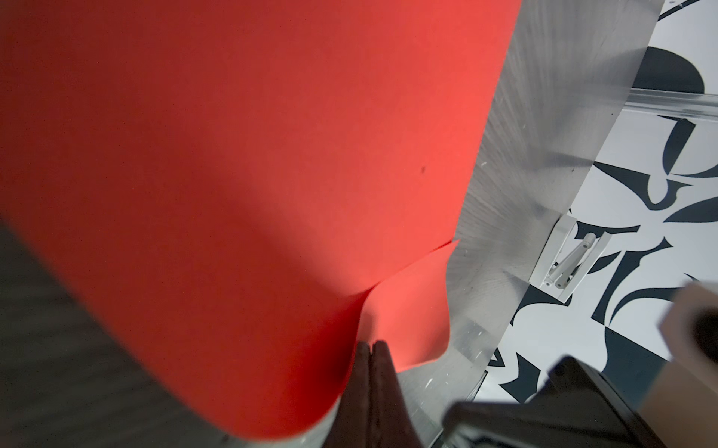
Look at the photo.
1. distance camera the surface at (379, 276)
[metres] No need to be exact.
Depth: 0.08 m.
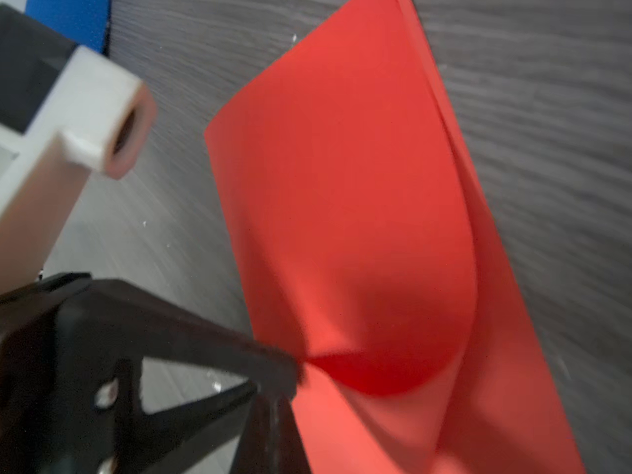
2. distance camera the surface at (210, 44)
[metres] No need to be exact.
Depth: 0.16 m.
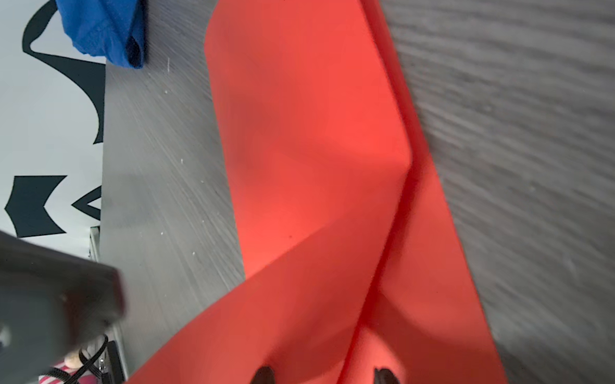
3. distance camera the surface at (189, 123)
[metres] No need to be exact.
Depth: 0.22 m.
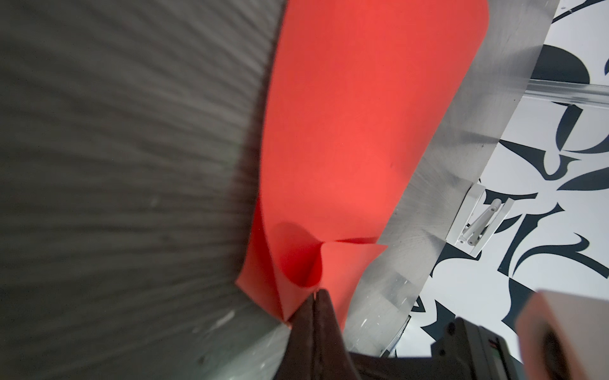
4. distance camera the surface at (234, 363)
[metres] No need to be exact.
Depth: 0.08 m.
